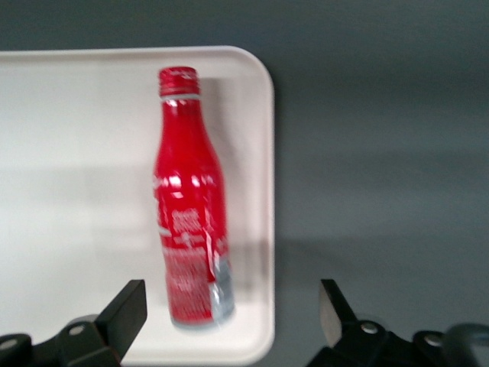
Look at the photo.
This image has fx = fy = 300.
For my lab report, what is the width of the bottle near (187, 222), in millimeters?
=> 46 mm
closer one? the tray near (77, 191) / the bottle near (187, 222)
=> the bottle
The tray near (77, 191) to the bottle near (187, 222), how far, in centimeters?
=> 11.9 cm
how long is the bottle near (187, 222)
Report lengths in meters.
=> 0.181 m
